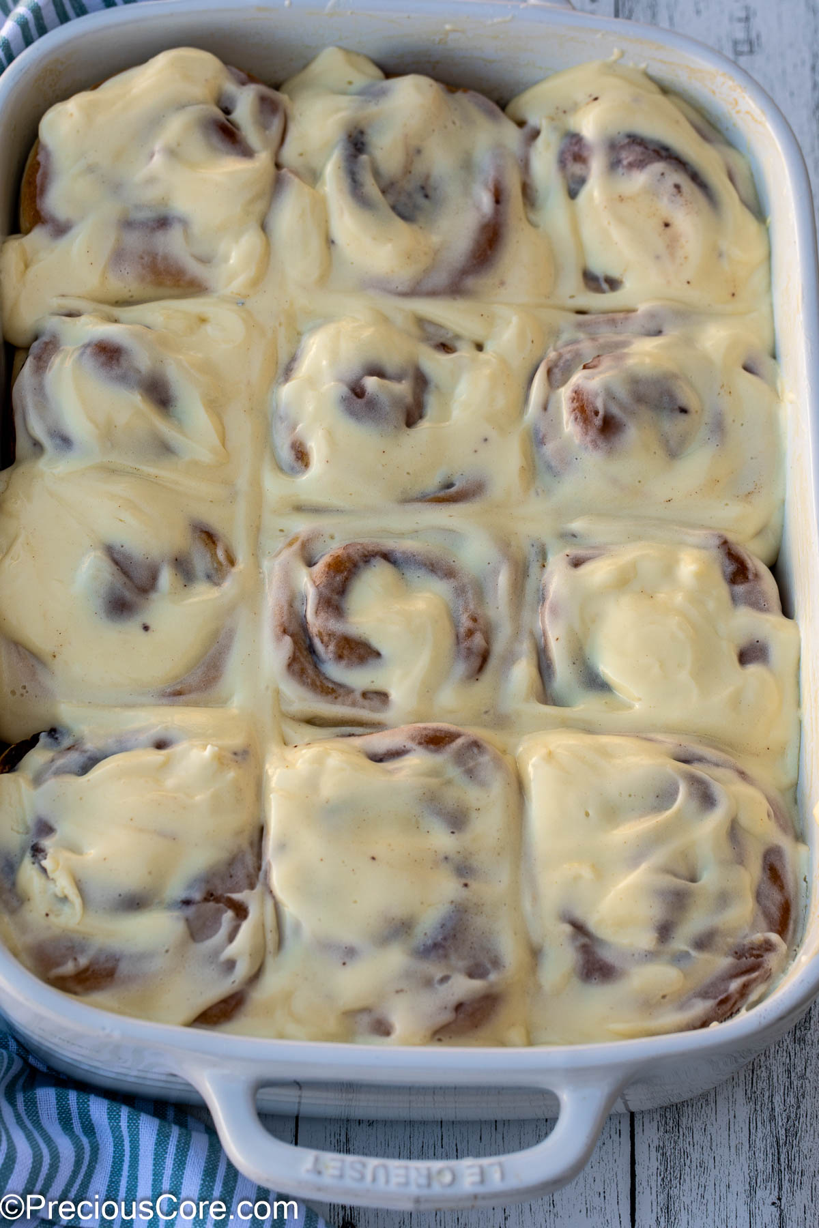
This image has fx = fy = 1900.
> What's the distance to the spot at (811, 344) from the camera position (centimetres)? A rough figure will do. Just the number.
63
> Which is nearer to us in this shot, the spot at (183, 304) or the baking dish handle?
baking dish handle
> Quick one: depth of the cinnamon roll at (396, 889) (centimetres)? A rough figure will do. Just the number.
56
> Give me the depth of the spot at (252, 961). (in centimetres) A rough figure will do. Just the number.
56
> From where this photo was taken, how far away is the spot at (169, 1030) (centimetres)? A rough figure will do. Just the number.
54
